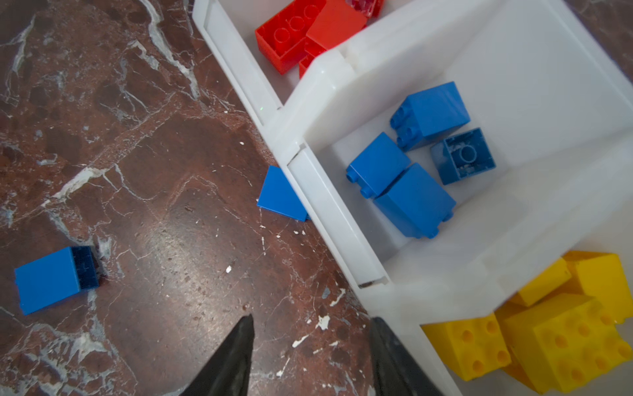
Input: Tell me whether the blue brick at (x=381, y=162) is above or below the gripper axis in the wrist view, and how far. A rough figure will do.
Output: up by 0.03 meters
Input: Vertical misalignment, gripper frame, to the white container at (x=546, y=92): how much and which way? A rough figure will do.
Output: up by 0.08 meters
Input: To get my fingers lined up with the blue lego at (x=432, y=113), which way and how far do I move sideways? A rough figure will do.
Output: right by 0.09 meters
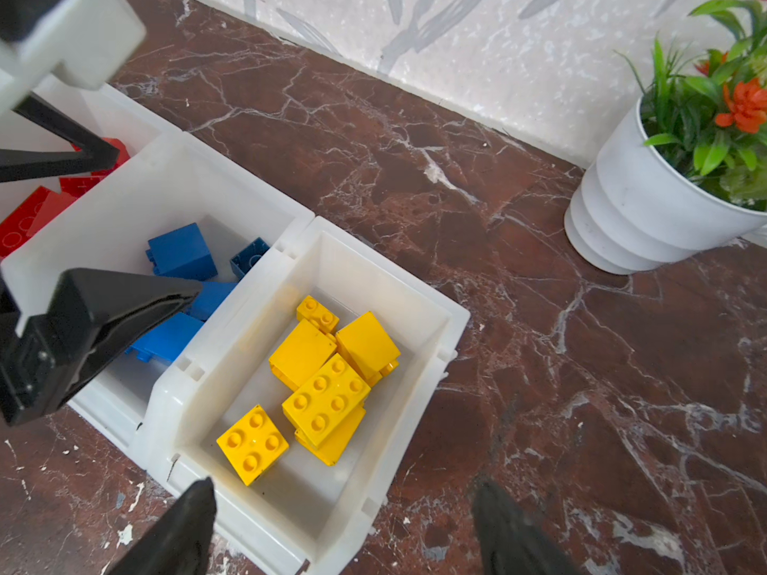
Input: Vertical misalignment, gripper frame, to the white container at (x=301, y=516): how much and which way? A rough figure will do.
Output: down by 0.15 meters
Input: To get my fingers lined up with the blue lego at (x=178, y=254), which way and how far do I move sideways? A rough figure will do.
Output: left by 0.12 meters
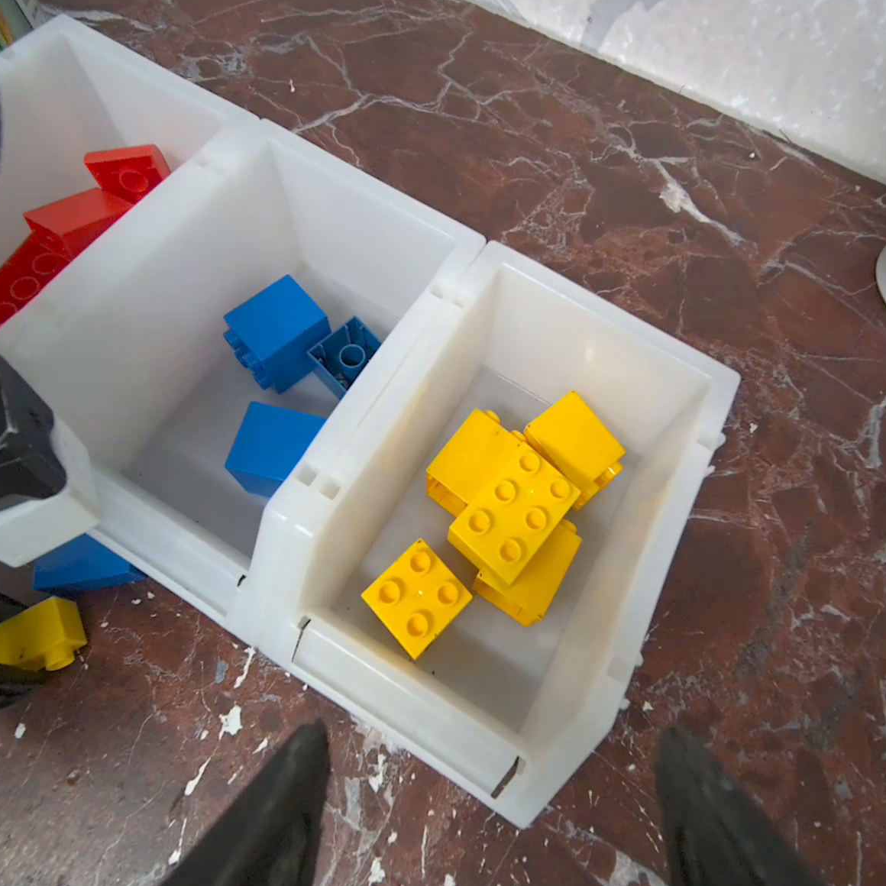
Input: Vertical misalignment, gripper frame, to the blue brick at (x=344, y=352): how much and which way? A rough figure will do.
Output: up by 0.01 meters
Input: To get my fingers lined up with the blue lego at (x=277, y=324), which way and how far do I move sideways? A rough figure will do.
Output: left by 0.10 meters
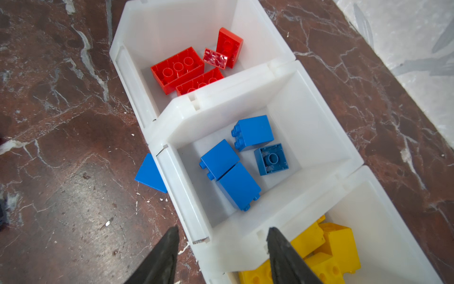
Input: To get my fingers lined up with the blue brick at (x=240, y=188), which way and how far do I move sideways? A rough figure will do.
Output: right by 0.02 meters
